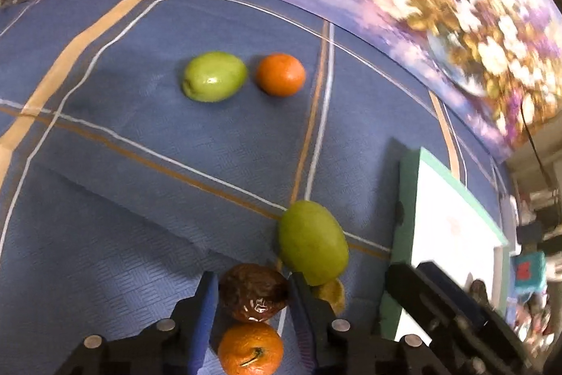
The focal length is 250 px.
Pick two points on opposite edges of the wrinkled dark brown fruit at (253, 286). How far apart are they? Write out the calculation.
Actual span ≈ 3.1 cm
Edge pixels: (253, 263), (253, 322)
Apparent span = 322 - 263 = 59 px
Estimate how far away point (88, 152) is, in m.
0.135
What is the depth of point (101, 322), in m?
0.115
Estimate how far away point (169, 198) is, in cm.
14.4
